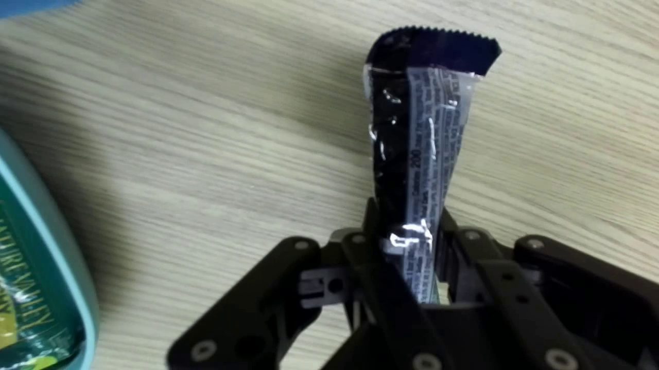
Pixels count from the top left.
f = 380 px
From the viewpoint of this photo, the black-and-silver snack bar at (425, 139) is 130 mm away.
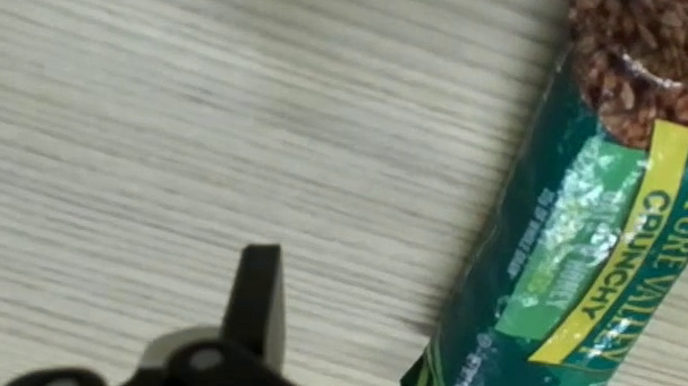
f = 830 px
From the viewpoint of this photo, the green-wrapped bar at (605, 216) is 168 mm away.
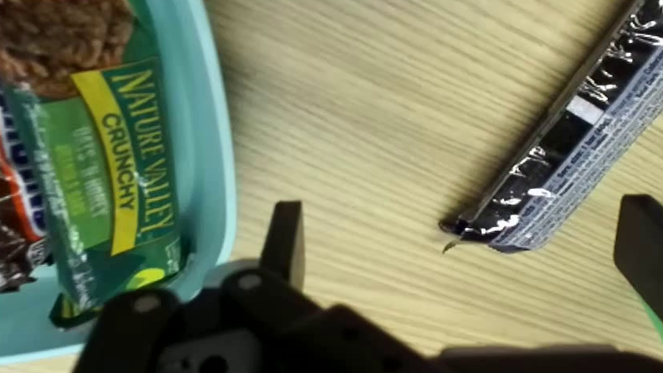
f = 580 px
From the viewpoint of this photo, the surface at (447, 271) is 276 mm away.
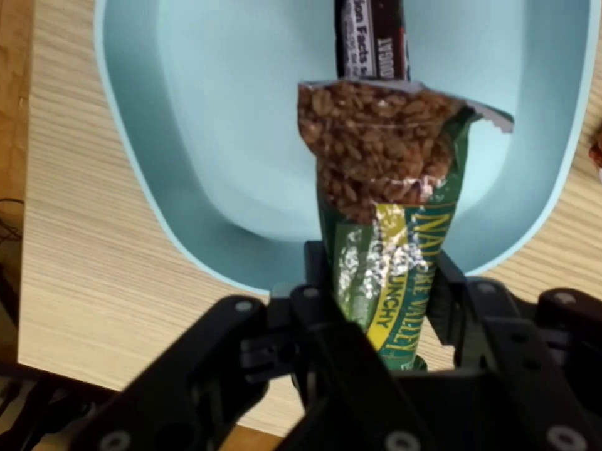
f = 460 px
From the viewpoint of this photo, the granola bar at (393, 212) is 125 mm away.
